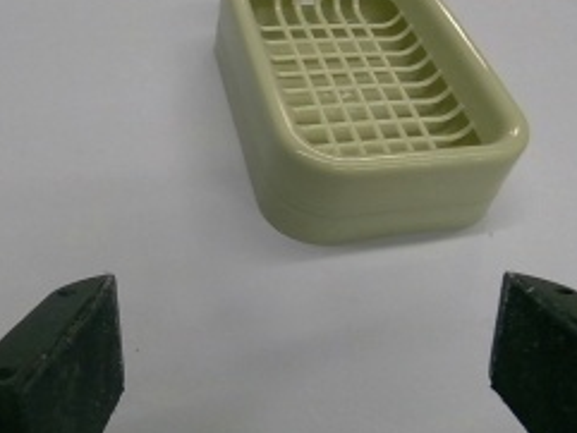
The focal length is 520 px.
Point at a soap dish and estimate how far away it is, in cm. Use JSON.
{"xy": [381, 127], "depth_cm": 18.3}
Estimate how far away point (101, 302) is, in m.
0.09
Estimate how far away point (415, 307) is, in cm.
16.2
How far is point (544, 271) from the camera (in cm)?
17.5
